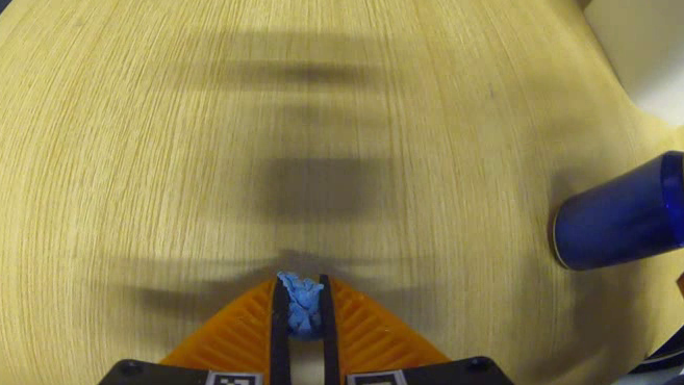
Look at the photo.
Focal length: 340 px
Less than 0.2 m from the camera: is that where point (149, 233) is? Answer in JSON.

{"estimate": true}

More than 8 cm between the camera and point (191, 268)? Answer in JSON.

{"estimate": true}

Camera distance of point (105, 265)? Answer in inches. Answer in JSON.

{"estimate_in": 6}

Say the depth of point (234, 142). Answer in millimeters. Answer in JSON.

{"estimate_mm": 185}

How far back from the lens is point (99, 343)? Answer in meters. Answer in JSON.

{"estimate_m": 0.14}

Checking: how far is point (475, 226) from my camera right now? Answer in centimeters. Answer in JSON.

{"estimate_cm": 19}

